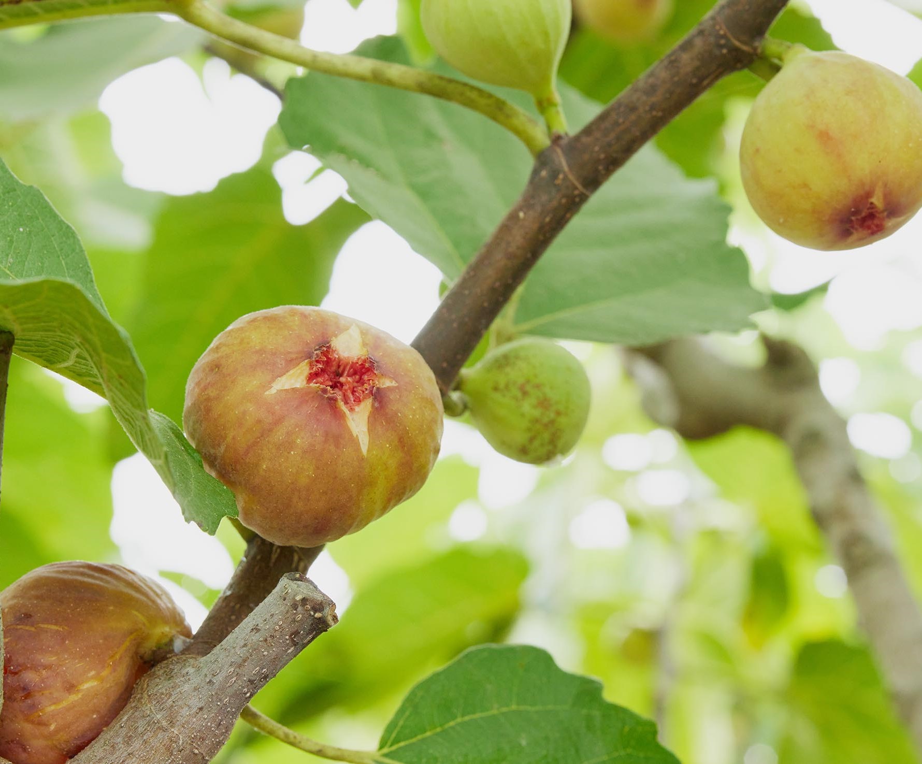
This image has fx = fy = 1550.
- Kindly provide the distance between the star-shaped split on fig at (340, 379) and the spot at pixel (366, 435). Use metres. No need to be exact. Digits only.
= 0.01
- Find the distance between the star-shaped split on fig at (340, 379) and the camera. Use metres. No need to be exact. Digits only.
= 0.29
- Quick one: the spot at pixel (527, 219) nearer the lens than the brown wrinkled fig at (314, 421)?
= No
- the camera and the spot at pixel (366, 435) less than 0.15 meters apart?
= No
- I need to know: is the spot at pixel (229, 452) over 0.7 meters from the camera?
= No
